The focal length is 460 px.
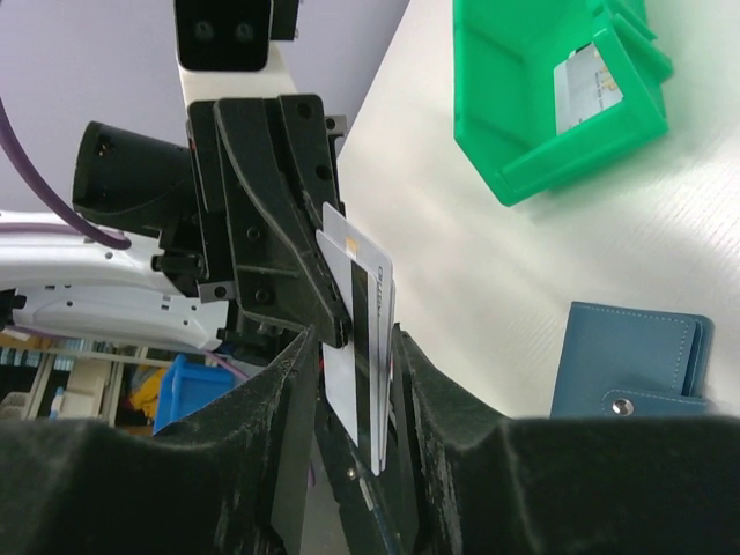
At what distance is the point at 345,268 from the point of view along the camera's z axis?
158 millimetres

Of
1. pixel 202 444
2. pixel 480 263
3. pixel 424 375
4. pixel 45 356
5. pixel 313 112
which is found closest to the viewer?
pixel 202 444

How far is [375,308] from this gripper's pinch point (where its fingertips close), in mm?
14

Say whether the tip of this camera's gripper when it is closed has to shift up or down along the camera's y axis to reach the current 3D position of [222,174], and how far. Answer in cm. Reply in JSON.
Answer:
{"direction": "up", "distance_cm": 6.7}

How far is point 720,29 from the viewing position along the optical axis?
0.267m

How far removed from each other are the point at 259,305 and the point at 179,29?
0.416 ft

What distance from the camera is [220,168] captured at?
0.205 metres

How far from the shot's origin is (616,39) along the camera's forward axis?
238mm

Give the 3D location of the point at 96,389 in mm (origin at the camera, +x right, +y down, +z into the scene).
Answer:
(-1513, 597, 2458)

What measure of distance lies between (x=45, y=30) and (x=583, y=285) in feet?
2.261

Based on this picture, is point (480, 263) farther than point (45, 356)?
No

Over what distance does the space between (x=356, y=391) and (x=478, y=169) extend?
220mm

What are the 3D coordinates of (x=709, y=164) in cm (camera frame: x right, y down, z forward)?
(19.2, -6.6, 25.6)

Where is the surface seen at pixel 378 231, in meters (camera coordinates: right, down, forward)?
(0.007, -0.060, 0.563)

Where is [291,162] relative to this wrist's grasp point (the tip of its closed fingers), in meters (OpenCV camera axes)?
(-0.030, -0.071, 0.051)

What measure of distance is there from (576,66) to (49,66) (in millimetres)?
639

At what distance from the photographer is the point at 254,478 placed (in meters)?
0.068

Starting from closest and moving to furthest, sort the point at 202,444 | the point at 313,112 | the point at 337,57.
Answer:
the point at 202,444, the point at 313,112, the point at 337,57

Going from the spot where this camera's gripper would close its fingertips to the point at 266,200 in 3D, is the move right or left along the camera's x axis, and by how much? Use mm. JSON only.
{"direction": "left", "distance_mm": 37}

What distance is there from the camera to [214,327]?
1.642 ft

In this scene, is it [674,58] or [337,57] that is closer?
[674,58]

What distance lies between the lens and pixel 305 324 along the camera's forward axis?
0.184 metres

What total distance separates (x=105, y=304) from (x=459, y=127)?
1.238 ft

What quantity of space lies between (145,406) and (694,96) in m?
2.792

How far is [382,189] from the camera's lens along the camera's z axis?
0.581 metres

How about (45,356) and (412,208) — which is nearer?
(412,208)

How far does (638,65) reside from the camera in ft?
0.862
